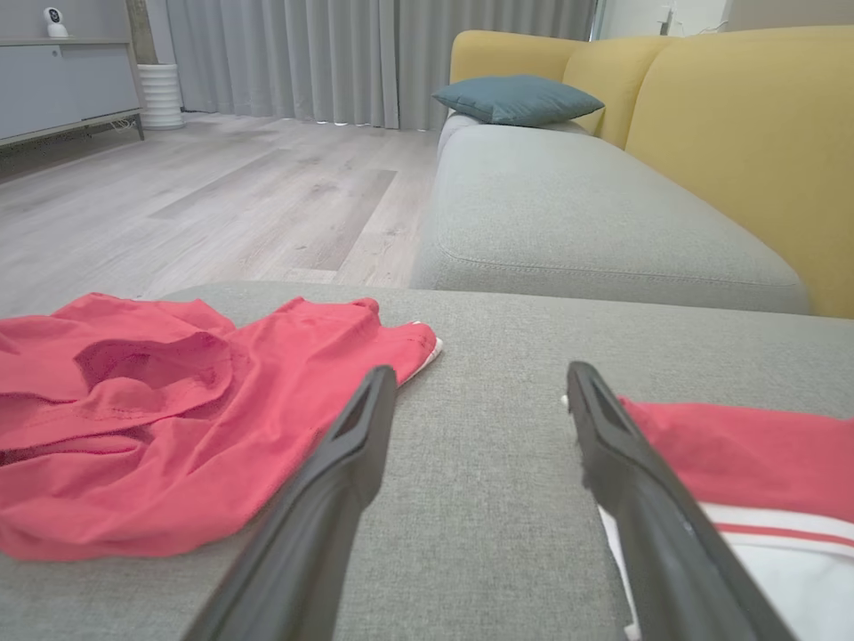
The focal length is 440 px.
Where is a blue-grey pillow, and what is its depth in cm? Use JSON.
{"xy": [515, 97], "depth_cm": 150.5}
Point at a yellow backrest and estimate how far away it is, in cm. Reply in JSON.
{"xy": [843, 161], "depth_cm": 60.6}
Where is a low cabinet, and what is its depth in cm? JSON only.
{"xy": [16, 90], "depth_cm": 159.9}
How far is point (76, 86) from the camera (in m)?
1.886
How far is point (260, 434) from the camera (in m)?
0.215
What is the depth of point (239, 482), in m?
0.184
